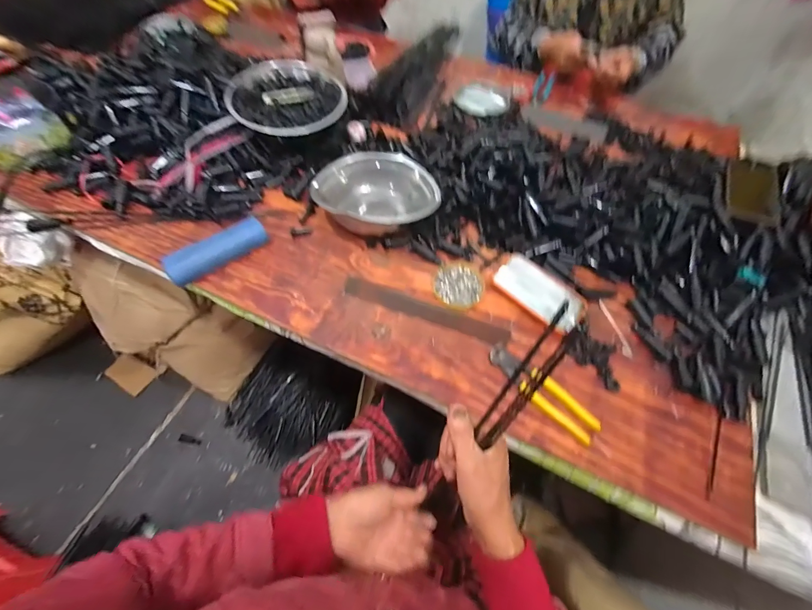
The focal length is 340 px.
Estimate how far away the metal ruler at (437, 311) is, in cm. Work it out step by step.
Edges: (345, 282), (509, 340)
Actual size across the line of sight ≈ 27.5 cm
Size in the image = sqrt((509 - 345)^2 + (340 - 282)^2) = 174 px
Distance = focal length * actual size / size in the image = 340 * 27.5 / 174 = 53.7 cm
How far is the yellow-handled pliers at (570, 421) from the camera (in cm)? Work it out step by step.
Edges: (491, 350), (590, 438)
Actual size across the line of sight ≈ 18.4 cm
Size in the image = sqrt((590 - 491)^2 + (438 - 350)^2) = 132 px
Distance = focal length * actual size / size in the image = 340 * 18.4 / 132 = 47.4 cm
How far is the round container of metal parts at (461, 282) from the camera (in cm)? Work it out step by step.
Edges: (433, 285), (484, 285)
Actual size across the line of sight ≈ 8.5 cm
Size in the image = 484 - 433 = 51 px
Distance = focal length * actual size / size in the image = 340 * 8.5 / 51 = 56.7 cm
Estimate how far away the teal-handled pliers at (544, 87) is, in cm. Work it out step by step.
Edges: (550, 70), (535, 104)
Actual size across the line of sight ≈ 9.5 cm
Size in the image = sqrt((550 - 535)^2 + (104 - 70)^2) = 37 px
Distance = focal length * actual size / size in the image = 340 * 9.5 / 37 = 87.3 cm
